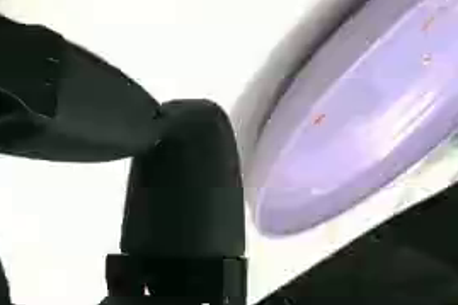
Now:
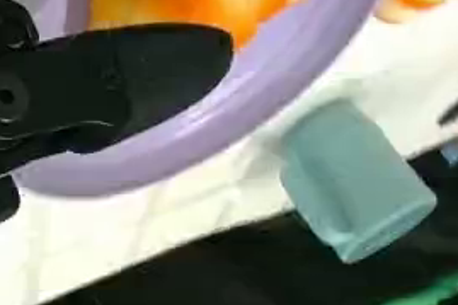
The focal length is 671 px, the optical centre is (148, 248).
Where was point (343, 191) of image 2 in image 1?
out of view
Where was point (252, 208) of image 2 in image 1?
[429, 188]
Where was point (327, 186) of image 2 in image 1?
out of view
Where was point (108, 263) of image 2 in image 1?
[302, 264]
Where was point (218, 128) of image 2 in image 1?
[409, 147]
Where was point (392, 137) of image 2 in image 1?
out of view
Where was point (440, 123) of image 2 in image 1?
out of view
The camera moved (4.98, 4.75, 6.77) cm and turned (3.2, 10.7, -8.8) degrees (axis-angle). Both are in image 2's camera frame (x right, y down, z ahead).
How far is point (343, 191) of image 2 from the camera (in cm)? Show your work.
Same point in image 1: out of view, so can't triangulate
Estimated depth: about 45.2 cm
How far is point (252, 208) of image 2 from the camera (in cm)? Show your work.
Same point in image 1: (429, 188)
Lens distortion: small
Without the rotation = (429, 188) rotated by (-3.2, -10.7, 8.8) degrees = (294, 260)
Disparity in y = 260 - 208 = 52 px
Pixels from centre = 260 - 248 = 12 px
Depth = (focal length * move down - pixels from centre * move ahead) / disparity = (671 * 4.75 - 12 * 6.77) / 52 = (3187.25 - 81.24) / 52 = 3106.01 / 52 = 59.7 cm
